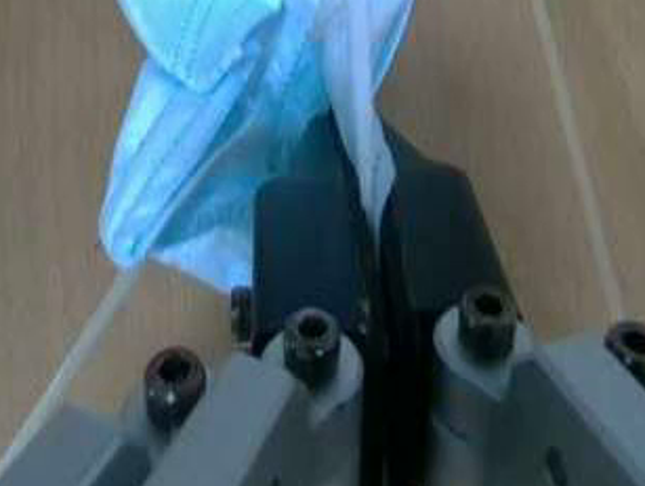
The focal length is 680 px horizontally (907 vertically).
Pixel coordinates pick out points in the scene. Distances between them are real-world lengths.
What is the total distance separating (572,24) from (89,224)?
0.11 metres

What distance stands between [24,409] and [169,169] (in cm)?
4.6

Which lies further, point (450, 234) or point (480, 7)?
point (480, 7)

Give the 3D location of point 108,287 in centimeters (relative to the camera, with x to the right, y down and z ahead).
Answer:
(-4.4, 0.7, 13.7)

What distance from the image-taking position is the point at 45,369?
133 mm

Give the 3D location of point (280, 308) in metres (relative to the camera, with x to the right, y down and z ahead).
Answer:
(-0.006, 0.007, 0.096)

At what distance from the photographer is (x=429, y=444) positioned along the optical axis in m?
0.10

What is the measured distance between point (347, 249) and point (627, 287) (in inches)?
2.48

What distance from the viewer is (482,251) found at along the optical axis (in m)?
0.10

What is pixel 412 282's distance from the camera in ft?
0.33

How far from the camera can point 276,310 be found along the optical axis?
0.314ft

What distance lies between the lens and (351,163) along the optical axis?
0.12m

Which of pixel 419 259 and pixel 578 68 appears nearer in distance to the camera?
pixel 419 259

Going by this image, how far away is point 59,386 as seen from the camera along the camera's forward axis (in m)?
0.13

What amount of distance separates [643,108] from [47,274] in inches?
4.93

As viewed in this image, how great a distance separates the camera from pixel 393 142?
0.12 metres

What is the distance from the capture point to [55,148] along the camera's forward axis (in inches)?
5.63

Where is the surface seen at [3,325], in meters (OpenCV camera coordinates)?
(-0.065, 0.012, 0.135)

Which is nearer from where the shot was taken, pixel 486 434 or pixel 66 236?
pixel 486 434

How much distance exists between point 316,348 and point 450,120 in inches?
2.68
